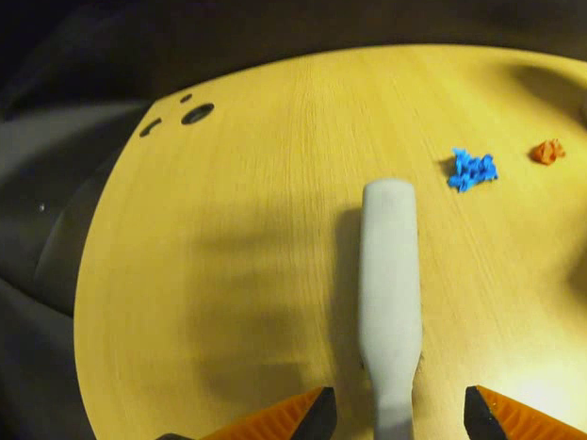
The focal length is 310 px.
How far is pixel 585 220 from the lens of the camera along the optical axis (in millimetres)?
174

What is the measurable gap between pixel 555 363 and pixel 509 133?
261 millimetres

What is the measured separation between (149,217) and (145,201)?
0.031 meters

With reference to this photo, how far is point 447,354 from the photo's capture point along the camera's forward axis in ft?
0.523

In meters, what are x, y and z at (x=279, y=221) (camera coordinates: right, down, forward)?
(-0.012, 0.002, 0.246)

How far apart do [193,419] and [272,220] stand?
0.644 feet

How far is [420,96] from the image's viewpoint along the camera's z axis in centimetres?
29.9

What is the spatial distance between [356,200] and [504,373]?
188 millimetres

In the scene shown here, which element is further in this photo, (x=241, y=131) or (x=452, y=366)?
(x=241, y=131)

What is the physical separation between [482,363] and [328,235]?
6.11 inches

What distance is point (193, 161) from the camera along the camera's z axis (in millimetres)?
324

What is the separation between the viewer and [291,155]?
28.2cm

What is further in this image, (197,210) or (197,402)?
(197,210)

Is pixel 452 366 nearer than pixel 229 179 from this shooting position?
Yes

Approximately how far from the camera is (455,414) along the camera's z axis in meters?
0.134

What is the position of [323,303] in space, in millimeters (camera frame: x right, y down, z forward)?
(19, 66, 203)

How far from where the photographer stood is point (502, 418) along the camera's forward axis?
0.223 ft

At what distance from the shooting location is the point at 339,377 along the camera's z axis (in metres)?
0.173

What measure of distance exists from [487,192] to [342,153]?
136mm

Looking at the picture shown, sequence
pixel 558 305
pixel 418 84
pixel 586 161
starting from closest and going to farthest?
pixel 558 305, pixel 586 161, pixel 418 84

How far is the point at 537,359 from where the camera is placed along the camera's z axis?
0.132m

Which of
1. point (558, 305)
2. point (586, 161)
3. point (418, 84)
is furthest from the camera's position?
point (418, 84)

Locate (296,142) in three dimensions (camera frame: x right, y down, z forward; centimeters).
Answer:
(-0.1, -8.6, 29.1)
